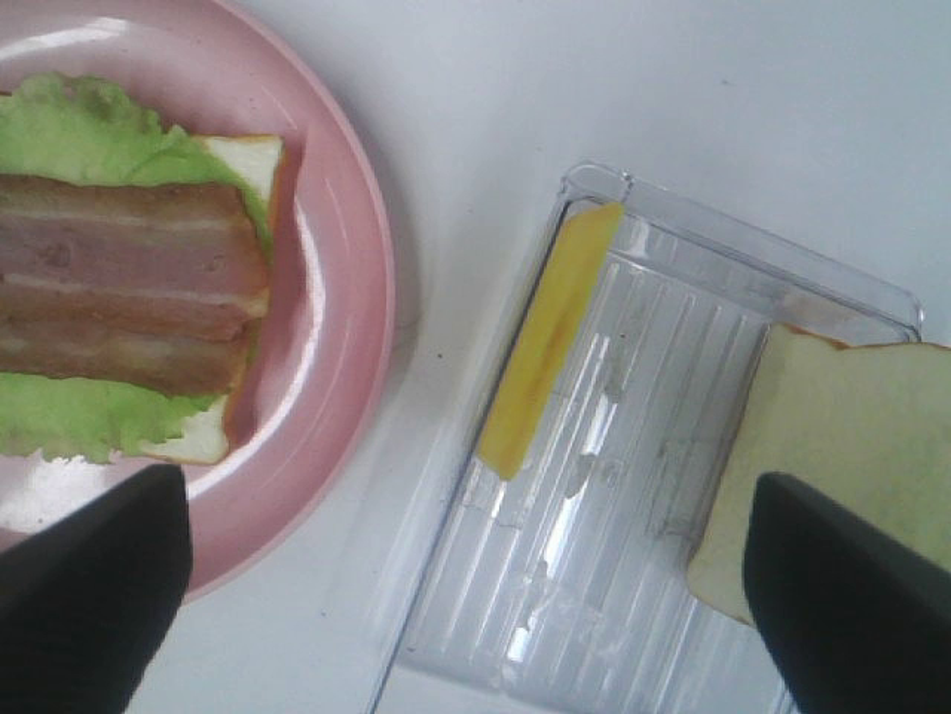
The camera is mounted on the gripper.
(1) If I widen the canvas only on the side opposite where the bacon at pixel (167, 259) lies relative to the gripper, do I extend the left or right edge?
Solution: right
(2) From the camera's view, if the gripper moved a little leftward, would the space between it and the bacon get smaller or larger?
Solution: smaller
